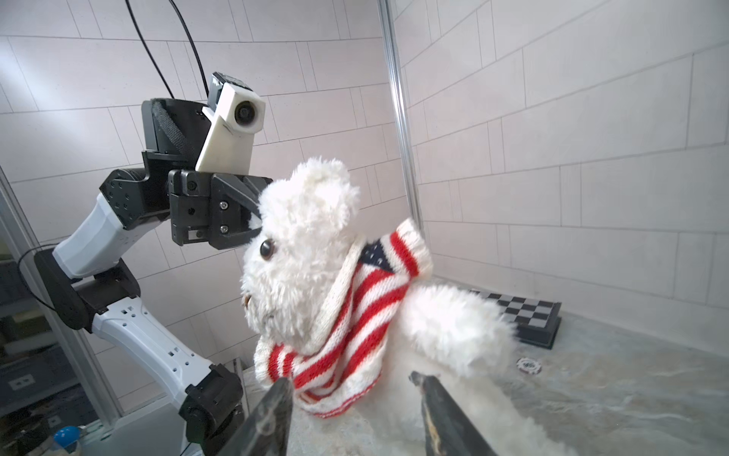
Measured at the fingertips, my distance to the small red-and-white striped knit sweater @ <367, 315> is 0.065 m.
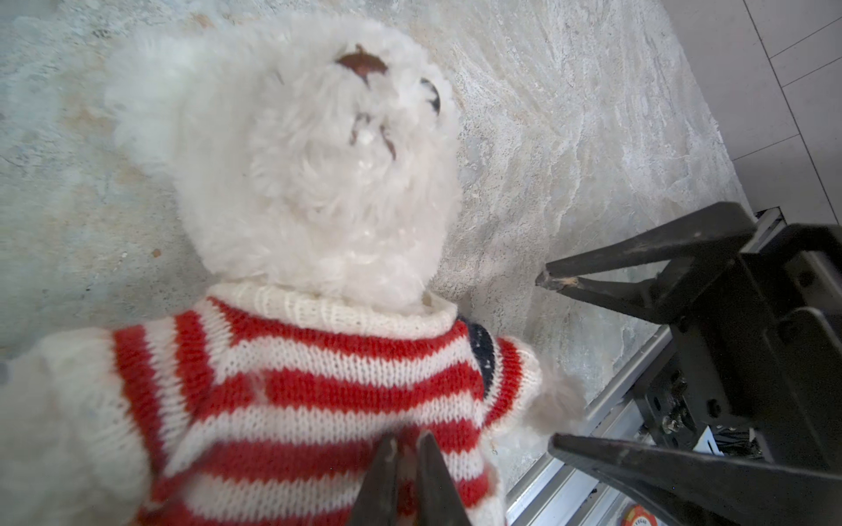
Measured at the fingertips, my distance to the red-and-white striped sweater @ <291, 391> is 0.041 m.
